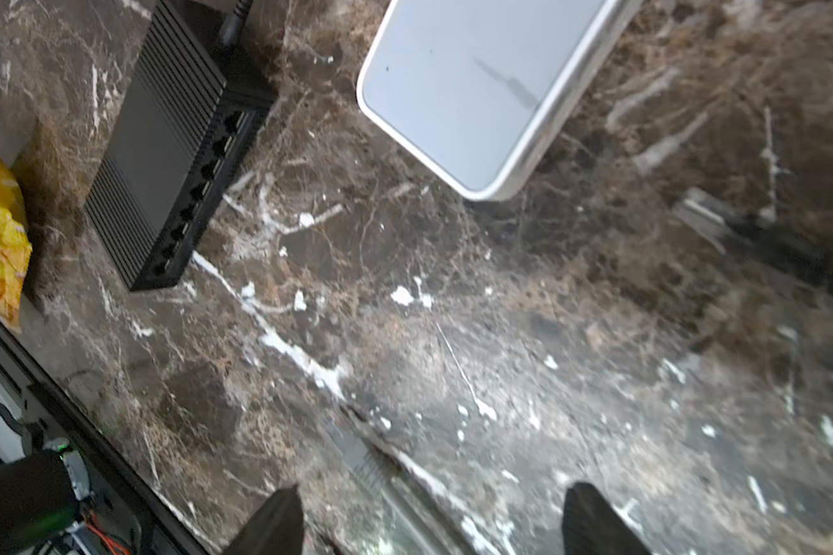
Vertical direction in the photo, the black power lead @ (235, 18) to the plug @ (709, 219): down.
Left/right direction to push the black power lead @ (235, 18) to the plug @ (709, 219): right.
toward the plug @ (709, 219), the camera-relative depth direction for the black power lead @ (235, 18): closer
